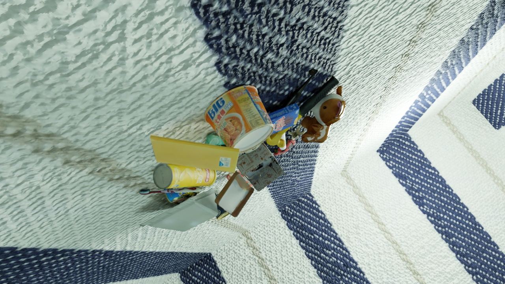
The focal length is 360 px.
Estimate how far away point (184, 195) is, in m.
1.147
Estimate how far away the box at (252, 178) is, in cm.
130.1
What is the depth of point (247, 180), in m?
1.426
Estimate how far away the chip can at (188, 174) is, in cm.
106.1
